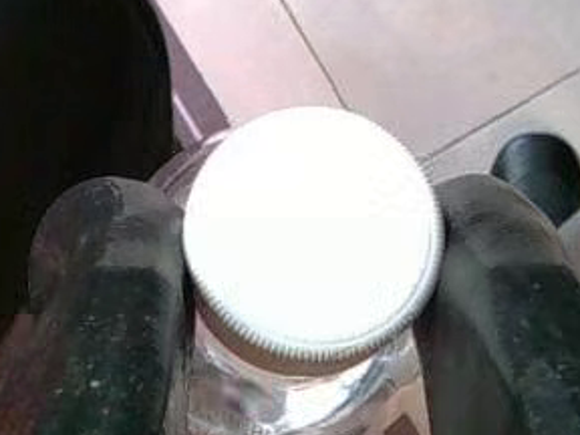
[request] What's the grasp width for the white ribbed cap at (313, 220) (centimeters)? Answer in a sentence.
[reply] The real width of the white ribbed cap at (313, 220) is roughly 2.9 centimeters.
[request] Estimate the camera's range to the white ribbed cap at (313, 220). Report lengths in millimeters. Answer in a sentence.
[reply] The white ribbed cap at (313, 220) is at a depth of 87 millimeters.
